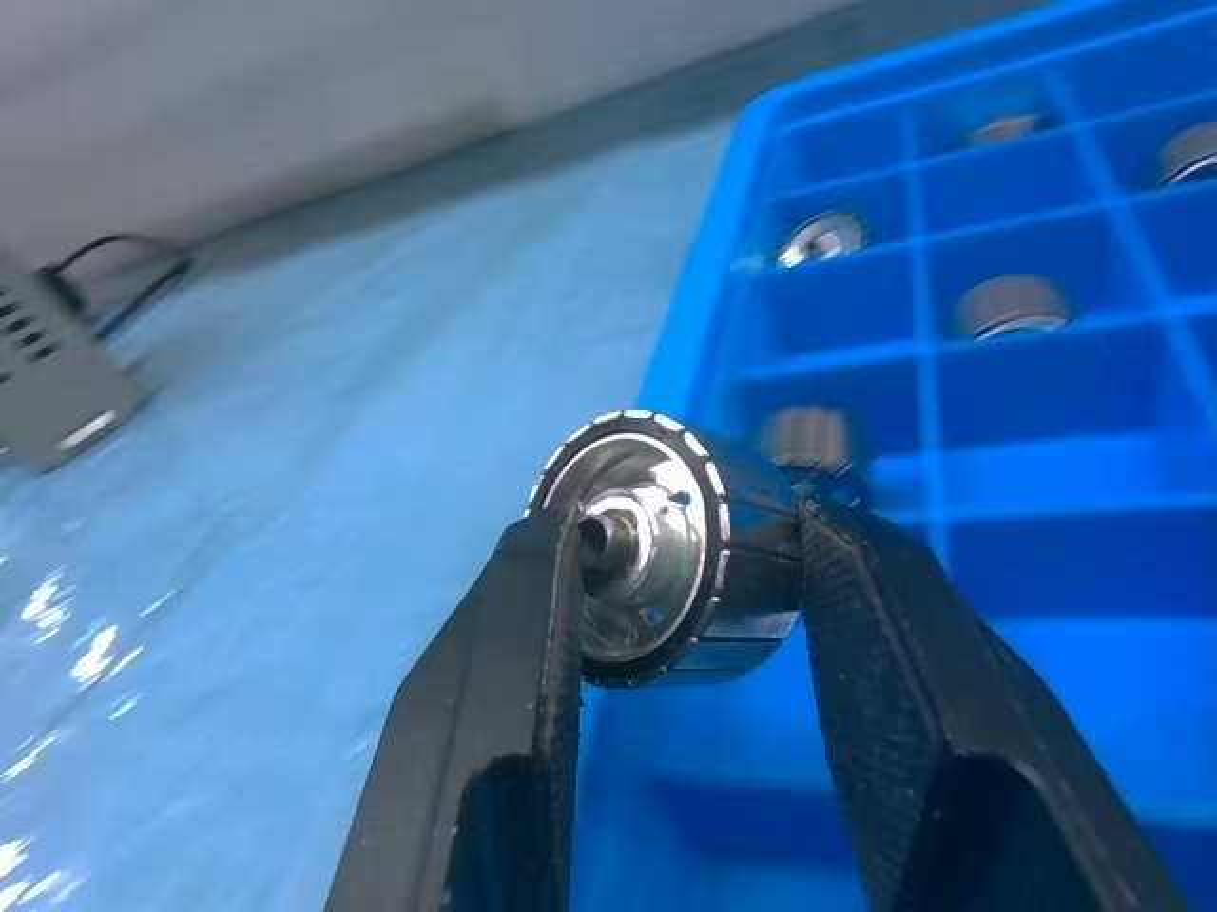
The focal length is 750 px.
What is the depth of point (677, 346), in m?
0.197
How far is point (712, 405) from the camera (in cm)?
18.9
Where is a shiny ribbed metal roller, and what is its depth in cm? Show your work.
Position in the image: (687, 531)
Endpoints: (657, 415), (672, 678)
Span in pixels = sqrt((672 - 657)^2 + (678 - 415)^2) = 263 px
Physical span ≈ 3.4 cm
Distance = focal length * physical span / span in pixels = 750 * 3.4 / 263 = 9.7 cm
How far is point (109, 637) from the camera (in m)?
0.318
